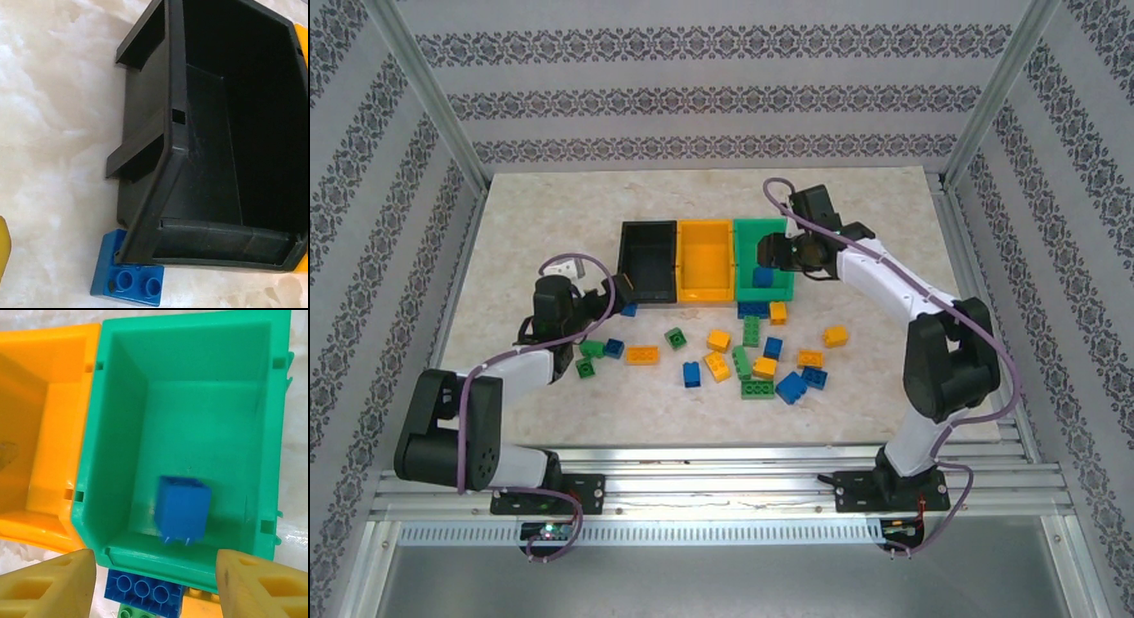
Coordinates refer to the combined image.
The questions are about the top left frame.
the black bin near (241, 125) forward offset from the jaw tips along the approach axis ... 6.5 in
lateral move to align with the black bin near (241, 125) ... 2.7 in to the right
